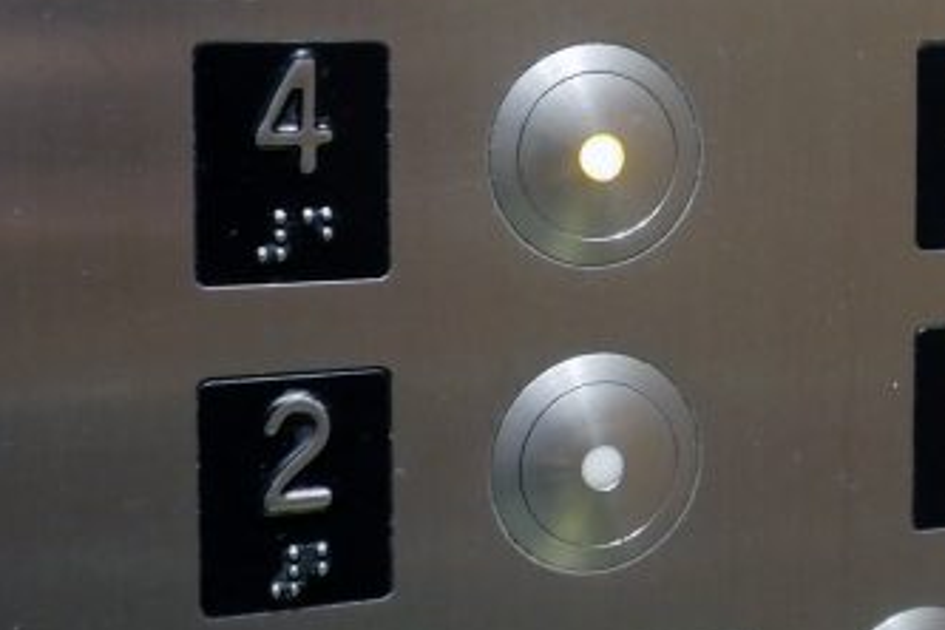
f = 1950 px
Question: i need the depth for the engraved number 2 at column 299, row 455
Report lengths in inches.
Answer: Approx. 10.2in

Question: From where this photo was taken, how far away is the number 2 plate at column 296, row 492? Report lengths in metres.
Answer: Approx. 0.259m

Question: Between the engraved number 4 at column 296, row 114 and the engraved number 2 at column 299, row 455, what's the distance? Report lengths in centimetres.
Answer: Approx. 4.5cm

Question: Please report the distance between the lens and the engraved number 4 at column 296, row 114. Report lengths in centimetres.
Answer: Approx. 25.7cm

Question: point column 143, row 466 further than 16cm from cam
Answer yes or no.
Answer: Yes

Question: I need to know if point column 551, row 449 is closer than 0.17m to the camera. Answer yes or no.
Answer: No

